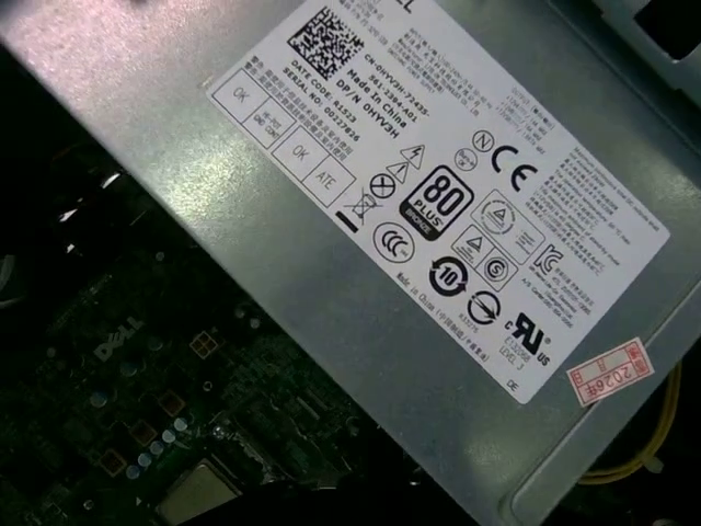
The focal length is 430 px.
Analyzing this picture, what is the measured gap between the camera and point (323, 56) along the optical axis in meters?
0.077

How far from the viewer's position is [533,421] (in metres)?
0.075

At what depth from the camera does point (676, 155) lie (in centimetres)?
8.1

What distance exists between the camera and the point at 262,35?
76 millimetres

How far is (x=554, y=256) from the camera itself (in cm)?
7.8

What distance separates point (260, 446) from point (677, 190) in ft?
0.633

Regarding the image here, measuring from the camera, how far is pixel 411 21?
78 mm

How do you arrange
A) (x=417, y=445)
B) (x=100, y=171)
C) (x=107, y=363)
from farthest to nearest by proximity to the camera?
1. (x=107, y=363)
2. (x=100, y=171)
3. (x=417, y=445)

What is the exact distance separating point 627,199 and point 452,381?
1.84 inches

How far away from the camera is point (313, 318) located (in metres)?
0.074

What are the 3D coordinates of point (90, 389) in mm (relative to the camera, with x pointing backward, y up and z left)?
(-204, -58, 124)

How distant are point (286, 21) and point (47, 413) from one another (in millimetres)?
213

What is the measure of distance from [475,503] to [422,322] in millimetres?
32

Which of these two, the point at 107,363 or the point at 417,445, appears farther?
the point at 107,363

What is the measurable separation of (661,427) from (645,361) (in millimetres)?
97

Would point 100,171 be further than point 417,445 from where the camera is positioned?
Yes

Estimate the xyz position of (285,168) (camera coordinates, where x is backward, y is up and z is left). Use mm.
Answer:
(-75, 17, 11)

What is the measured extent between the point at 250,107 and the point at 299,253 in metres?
0.027

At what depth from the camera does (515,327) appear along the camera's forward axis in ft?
0.249

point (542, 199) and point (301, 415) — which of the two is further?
point (301, 415)

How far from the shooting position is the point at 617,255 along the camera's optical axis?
0.257 feet

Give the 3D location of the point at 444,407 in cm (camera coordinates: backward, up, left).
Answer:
(-7.4, -2.4, -1.6)

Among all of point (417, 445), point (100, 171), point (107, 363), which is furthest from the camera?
point (107, 363)
